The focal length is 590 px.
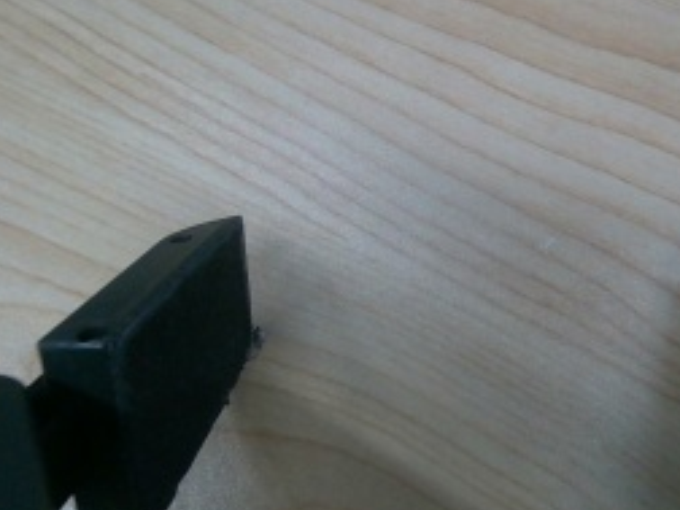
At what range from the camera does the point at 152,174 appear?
12.4 cm

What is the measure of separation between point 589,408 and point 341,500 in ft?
0.138

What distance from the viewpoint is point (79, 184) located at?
0.412ft

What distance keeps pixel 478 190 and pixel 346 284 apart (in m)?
0.032

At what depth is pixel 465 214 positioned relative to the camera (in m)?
0.110

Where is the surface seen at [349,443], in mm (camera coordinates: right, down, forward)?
(2, 30, 96)

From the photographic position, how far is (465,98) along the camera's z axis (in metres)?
0.122

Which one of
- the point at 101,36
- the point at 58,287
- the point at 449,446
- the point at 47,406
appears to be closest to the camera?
the point at 47,406

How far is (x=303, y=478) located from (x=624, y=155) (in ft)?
0.277

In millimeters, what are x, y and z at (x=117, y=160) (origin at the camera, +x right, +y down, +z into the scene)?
(-45, -20, 127)

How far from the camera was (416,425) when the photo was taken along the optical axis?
0.096 meters

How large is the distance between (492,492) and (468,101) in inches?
3.00

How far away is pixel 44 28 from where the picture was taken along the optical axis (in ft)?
0.480

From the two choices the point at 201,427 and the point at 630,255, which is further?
the point at 630,255

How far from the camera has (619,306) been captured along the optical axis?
9.8cm

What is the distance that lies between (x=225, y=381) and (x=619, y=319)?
0.216 feet

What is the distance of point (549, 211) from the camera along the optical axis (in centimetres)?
10.8

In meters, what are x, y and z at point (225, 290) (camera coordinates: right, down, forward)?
(-0.016, 0.005, 0.085)

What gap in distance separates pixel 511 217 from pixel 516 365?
28 mm

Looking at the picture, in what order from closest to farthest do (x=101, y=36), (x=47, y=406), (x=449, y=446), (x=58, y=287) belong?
1. (x=47, y=406)
2. (x=449, y=446)
3. (x=58, y=287)
4. (x=101, y=36)

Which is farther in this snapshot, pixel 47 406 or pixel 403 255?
pixel 403 255

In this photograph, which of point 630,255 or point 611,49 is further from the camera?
point 611,49

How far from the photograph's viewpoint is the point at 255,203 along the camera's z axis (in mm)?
118
